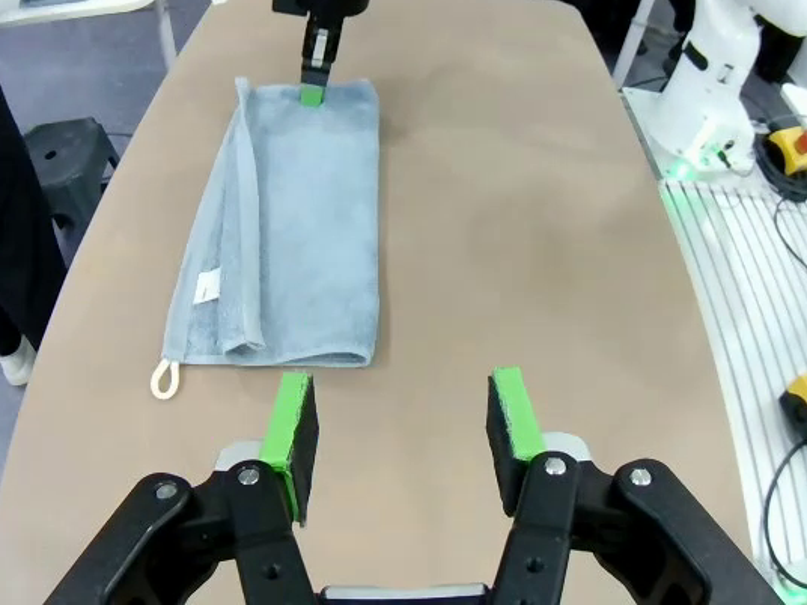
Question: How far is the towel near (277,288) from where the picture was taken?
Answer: Around 17.8 in.

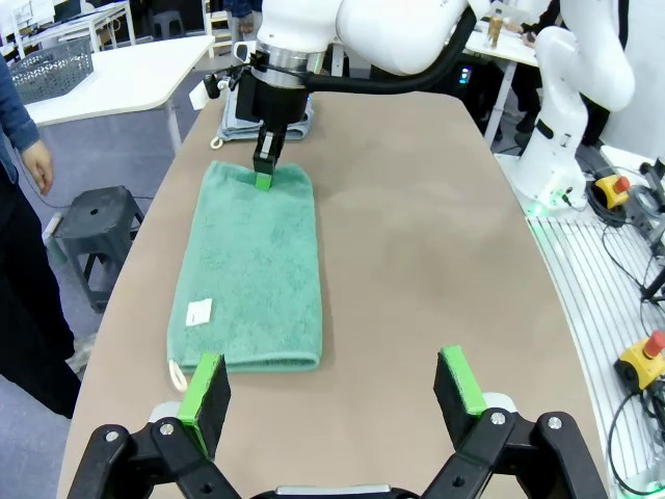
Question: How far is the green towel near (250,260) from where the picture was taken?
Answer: Around 18.1 in.

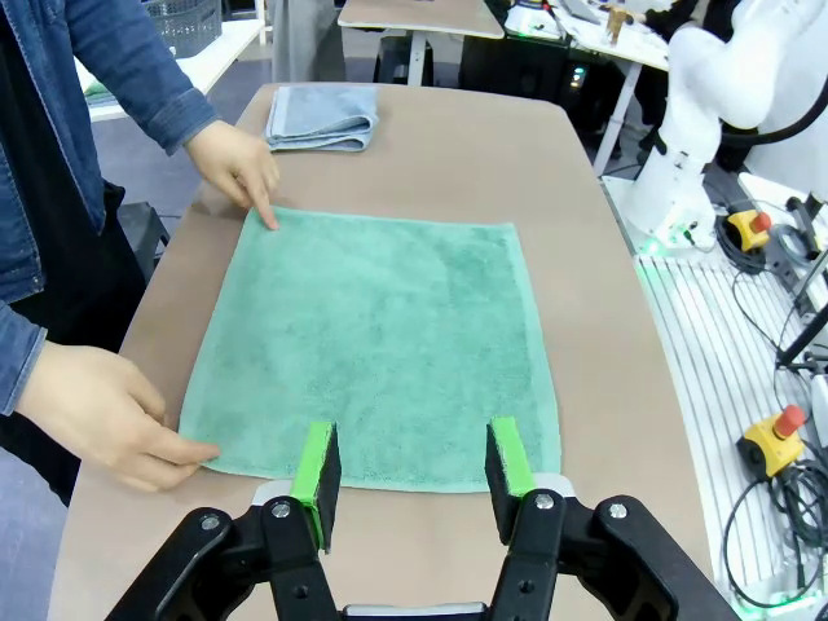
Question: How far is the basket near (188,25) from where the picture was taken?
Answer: Around 35.2 in.

